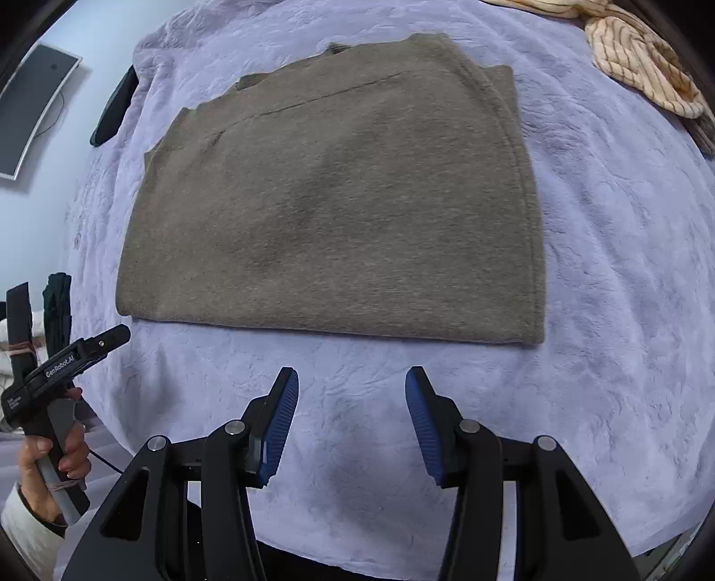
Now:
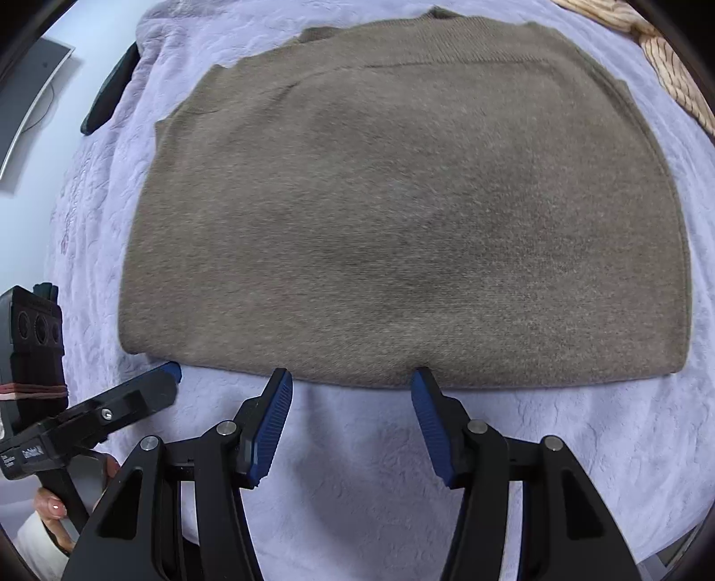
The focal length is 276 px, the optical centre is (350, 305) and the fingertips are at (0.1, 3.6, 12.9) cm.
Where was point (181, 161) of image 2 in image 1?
[159, 186]
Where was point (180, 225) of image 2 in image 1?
[156, 230]
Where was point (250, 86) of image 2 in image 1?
[201, 129]
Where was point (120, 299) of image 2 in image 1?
[118, 279]
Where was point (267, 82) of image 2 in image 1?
[210, 128]
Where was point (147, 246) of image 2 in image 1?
[136, 244]
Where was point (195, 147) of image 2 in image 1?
[167, 176]
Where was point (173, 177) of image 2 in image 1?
[153, 197]
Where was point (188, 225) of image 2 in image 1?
[160, 231]
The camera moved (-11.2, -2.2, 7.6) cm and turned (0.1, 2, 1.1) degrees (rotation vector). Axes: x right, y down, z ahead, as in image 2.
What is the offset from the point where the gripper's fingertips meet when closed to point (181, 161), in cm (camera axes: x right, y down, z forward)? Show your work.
Same point in image 1: (159, 186)
Lens distortion: too large to triangulate
Estimated depth ≈ 18.1 cm
Right of the camera ≈ -14.6 cm
Down from the camera ≈ -12.5 cm
From the fingertips = (right, down, depth) - fingertips = (-14.6, -12.5, 18.1) - (0.1, 3.6, 12.9) = (-14.7, -16.1, 5.2) cm
Between the fingers? no
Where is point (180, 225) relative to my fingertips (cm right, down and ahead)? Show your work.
Same point in image 1: (156, 230)
Lens distortion: too large to triangulate
Estimated depth ≈ 17.5 cm
Right of the camera ≈ -13.0 cm
Down from the camera ≈ -6.1 cm
From the fingertips = (right, down, depth) - fingertips = (-13.0, -6.1, 17.5) - (0.1, 3.6, 12.9) = (-13.1, -9.7, 4.6) cm
Between the fingers? no
